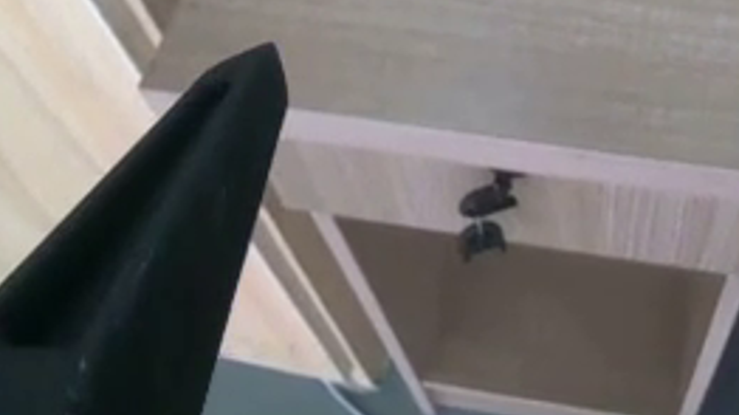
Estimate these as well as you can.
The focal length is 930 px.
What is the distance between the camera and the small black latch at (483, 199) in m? Approx. 0.450 m
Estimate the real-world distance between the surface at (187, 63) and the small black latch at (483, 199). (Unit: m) Approx. 0.153 m
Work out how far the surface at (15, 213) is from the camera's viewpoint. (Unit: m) Approx. 0.812 m
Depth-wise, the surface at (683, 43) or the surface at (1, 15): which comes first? The surface at (683, 43)
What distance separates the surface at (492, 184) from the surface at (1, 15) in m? Approx. 0.270 m
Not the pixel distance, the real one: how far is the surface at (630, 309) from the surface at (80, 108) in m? Approx. 0.588 m
